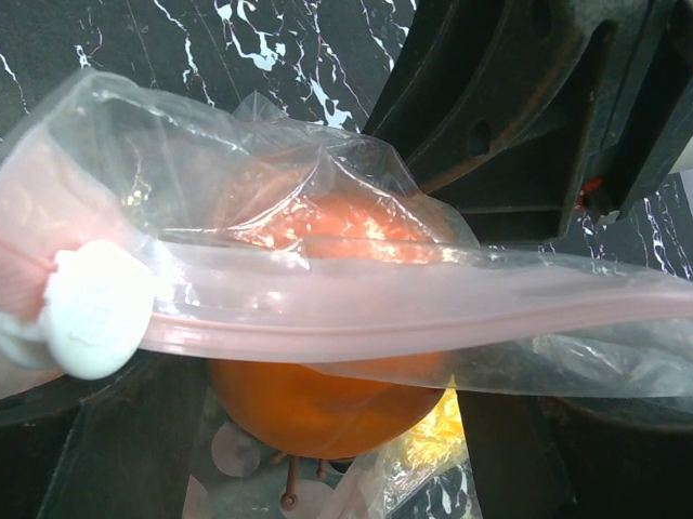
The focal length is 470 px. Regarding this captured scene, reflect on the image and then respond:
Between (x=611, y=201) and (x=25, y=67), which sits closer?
(x=611, y=201)

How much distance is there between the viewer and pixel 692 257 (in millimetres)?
562

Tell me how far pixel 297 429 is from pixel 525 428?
59 mm

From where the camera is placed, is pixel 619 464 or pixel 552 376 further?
pixel 552 376

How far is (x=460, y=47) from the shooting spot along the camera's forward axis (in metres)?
0.13

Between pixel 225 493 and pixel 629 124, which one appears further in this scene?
pixel 225 493

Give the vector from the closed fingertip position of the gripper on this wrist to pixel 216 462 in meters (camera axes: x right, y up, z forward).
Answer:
(-0.054, -0.072, 0.058)

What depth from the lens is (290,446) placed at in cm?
12.5

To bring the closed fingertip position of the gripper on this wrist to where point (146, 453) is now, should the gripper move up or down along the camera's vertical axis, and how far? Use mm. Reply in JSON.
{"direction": "down", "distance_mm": 20}

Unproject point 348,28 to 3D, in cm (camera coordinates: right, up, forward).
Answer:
(0.1, 14.4, 29.3)

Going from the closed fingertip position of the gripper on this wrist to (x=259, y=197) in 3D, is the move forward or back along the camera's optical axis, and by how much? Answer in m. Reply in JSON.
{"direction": "back", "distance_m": 0.026}

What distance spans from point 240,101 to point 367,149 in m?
0.12

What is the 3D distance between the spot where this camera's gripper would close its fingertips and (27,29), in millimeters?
175

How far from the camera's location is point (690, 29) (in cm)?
7.9

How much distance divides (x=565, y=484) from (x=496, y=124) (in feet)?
0.25

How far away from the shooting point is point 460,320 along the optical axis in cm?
9.2

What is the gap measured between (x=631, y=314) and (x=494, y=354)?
0.091 feet

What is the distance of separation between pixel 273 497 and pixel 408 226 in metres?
0.16

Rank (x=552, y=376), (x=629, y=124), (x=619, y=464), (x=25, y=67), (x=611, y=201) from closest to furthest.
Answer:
(x=619, y=464)
(x=552, y=376)
(x=629, y=124)
(x=611, y=201)
(x=25, y=67)

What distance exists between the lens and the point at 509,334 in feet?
0.30

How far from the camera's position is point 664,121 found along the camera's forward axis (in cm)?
10.5

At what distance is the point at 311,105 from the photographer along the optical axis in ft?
0.88

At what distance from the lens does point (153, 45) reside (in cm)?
21.8

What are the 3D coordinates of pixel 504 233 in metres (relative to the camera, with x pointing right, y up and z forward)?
(0.052, 0.009, 0.156)

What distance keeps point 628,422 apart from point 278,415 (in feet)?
0.27

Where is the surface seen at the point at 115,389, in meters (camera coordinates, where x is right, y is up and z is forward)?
(-0.041, -0.023, 0.082)

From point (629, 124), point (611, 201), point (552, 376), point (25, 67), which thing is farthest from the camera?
point (25, 67)
